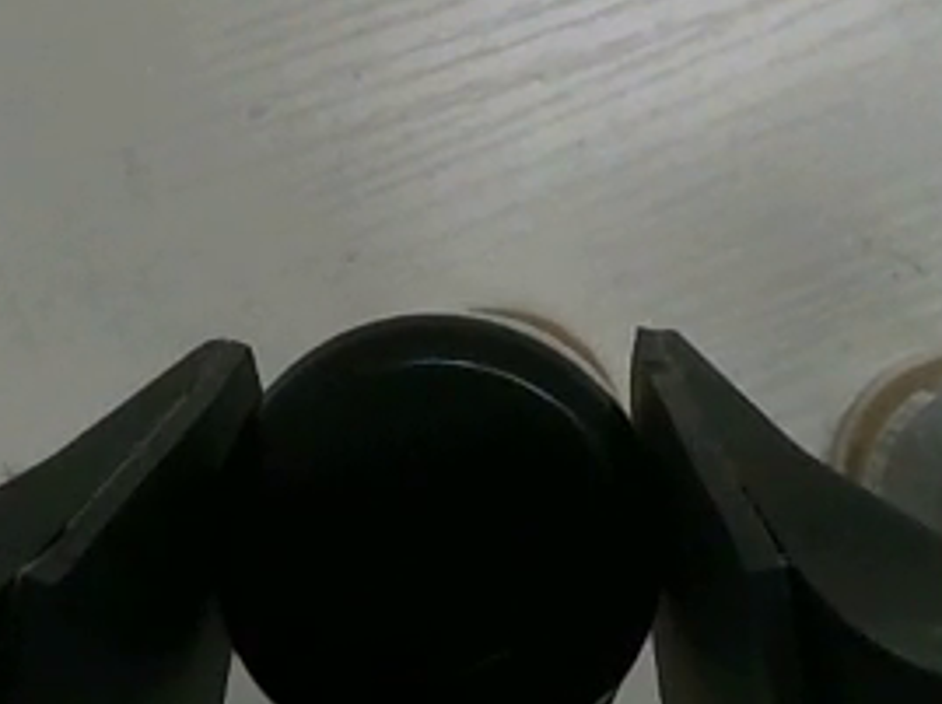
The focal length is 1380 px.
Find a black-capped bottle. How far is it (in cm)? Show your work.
Pixel: (439, 565)
Opposite edges: (237, 528), (653, 608)
Size in the image = sqrt((653 - 237)^2 + (608 - 528)^2) = 424 px
Physical size: about 3.7 cm
Depth = focal length * physical size / size in the image = 1380 * 3.7 / 424 = 12.0 cm
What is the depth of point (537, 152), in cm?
23.0
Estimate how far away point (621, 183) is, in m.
0.229
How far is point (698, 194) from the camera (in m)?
0.229
